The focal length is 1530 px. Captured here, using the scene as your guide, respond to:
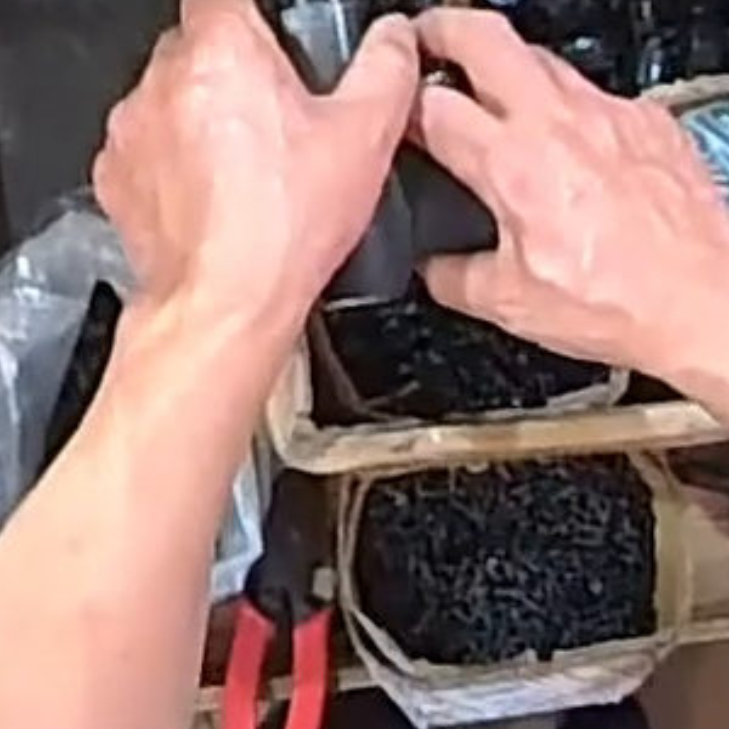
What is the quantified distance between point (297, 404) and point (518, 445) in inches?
3.75

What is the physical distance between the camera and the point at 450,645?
0.784m

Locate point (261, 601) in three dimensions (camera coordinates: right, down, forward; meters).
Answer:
(-0.056, 0.127, 0.820)

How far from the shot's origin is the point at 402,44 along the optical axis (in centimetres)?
59.0

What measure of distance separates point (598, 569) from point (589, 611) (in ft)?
0.074

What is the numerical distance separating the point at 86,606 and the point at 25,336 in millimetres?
211

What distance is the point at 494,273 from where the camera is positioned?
0.596 metres

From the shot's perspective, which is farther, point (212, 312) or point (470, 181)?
point (470, 181)

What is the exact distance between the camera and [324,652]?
80.4 centimetres

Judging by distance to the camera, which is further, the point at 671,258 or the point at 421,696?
the point at 421,696

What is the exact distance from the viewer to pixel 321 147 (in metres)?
0.542

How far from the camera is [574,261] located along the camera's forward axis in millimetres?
561

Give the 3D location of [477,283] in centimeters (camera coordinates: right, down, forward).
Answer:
(4.4, -3.1, 60.1)

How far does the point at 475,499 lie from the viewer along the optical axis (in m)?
0.799

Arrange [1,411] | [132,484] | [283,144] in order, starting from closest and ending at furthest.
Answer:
[132,484], [283,144], [1,411]

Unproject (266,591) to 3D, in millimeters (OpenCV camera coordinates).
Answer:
(-53, 122, 821)

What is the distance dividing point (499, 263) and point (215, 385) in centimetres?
14.3

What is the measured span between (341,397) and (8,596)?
0.268 m

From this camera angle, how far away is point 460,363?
2.447 ft

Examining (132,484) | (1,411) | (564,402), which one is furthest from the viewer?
(564,402)

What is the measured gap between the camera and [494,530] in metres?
0.798

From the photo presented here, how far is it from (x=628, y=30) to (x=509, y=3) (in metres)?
0.063

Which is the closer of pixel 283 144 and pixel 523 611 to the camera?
pixel 283 144
